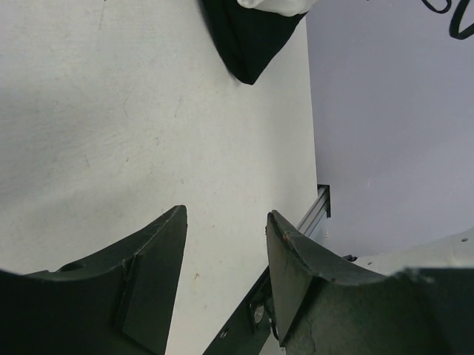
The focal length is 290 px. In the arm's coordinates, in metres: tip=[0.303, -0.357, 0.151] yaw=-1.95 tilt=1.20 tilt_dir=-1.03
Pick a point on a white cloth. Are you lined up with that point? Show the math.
White cloth: pixel (289, 11)
Spot straight below the gripper: (84, 196)
Offset right in the picture: about 0.196 m
Offset up in the picture: about 0.202 m
Picture right, in the arm's axes = (cos(yaw), sin(yaw)) = (cos(-1.95), sin(-1.95)) = (-0.370, -0.929)
Picture up, in the arm's axes = (-sin(yaw), cos(yaw)) = (0.929, -0.370)
Move = offset right * picture right + offset up * picture up = 0.196 * (-0.370, -0.929) + 0.202 * (0.929, -0.370) = (0.115, -0.257) m
New position = tip + move = (0.303, -0.357) + (0.115, -0.257) = (0.418, -0.614) m
Distance to move = sqrt(0.115^2 + (-0.257)^2) = 0.282 m
Lined up (within 0.02 m)? 0.282 >= 0.02, so no
